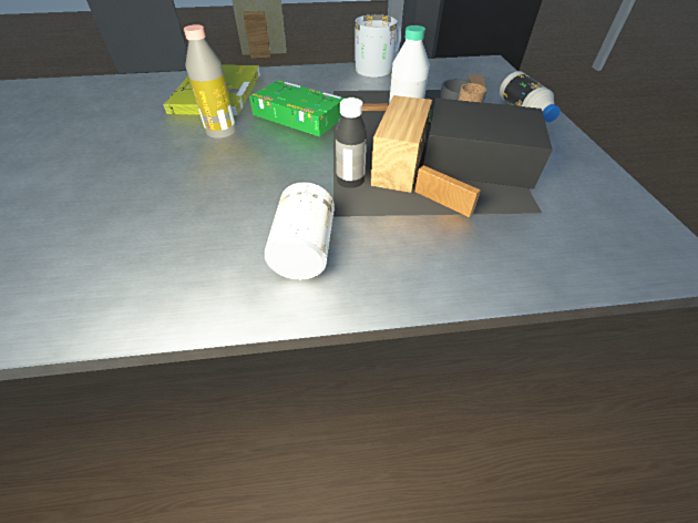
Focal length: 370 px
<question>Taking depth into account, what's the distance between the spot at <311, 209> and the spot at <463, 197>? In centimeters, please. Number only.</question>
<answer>22.6</answer>
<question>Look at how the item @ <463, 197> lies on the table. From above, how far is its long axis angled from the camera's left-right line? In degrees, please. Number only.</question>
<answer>40</answer>
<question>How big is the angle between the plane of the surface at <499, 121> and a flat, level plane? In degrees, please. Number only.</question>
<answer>0</answer>
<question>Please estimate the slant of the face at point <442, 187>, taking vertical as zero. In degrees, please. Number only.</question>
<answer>0</answer>
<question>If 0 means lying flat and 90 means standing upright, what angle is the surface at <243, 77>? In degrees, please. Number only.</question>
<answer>0</answer>
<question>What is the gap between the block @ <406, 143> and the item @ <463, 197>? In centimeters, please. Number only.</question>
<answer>0.6</answer>
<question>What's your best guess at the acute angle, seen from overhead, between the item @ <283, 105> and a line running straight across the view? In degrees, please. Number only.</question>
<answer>31</answer>
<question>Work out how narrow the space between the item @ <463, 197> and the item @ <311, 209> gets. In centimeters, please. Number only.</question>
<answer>14.6</answer>
